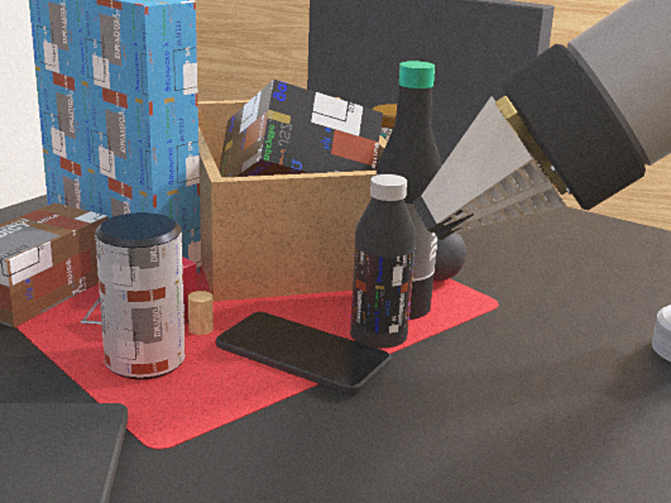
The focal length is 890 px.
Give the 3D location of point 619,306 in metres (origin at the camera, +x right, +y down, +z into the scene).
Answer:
(0.278, 0.054, 0.876)

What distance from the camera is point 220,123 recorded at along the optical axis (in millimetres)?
1079

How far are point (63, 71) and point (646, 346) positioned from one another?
61.4 centimetres

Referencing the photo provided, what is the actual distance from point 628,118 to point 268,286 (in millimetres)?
493

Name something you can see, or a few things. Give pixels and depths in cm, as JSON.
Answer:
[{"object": "cylinder", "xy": [200, 312], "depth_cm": 77.9}, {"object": "can", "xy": [140, 295], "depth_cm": 68.2}, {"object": "phone", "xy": [305, 351], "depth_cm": 75.1}, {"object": "bin", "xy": [298, 134], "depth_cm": 89.8}]

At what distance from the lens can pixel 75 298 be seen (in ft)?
2.76

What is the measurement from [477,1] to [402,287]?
1.78 metres

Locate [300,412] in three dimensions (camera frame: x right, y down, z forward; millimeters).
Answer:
(-27, 124, 683)

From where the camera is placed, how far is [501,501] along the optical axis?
59.7cm

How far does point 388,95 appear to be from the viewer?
260.8 cm

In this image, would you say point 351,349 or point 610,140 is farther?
point 351,349

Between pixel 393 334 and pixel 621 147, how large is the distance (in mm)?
384

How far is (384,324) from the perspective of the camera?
76.9cm

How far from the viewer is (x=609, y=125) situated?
0.42 m

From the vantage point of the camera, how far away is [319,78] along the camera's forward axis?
2.73 m

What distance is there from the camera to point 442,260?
87.8cm

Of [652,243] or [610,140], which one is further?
[652,243]
